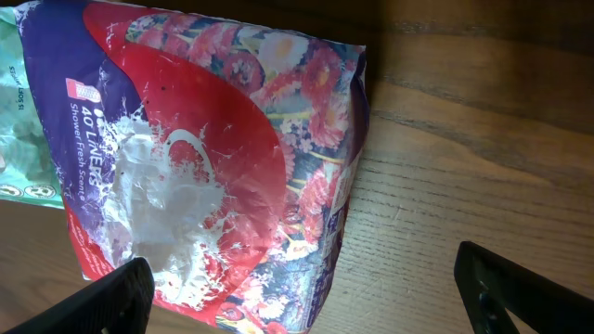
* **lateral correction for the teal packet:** left
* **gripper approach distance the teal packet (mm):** 74
